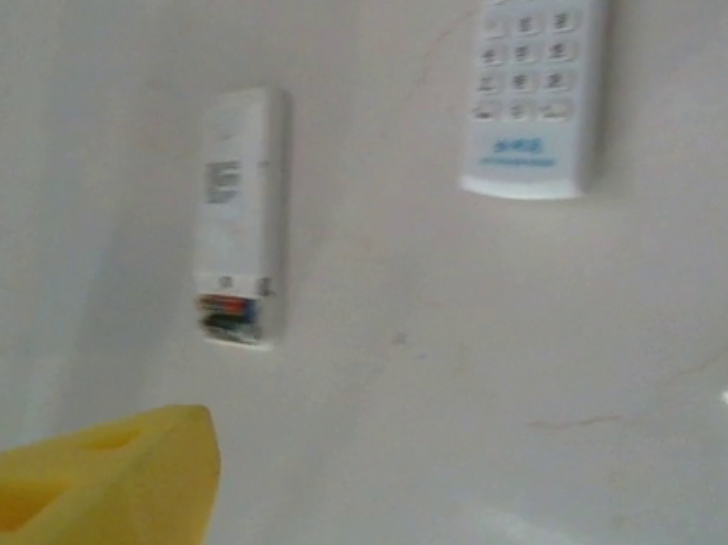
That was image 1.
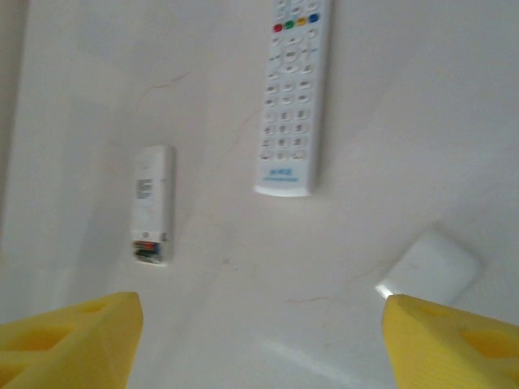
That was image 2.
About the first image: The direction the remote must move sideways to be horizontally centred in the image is right.
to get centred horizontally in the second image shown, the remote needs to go right.
